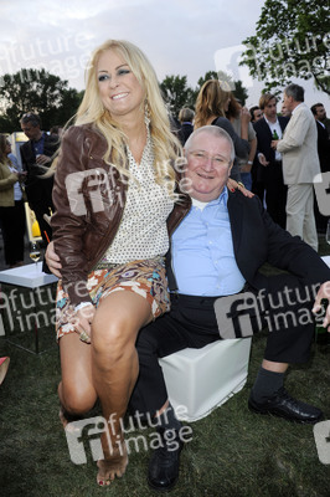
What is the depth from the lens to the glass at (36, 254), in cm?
240.0
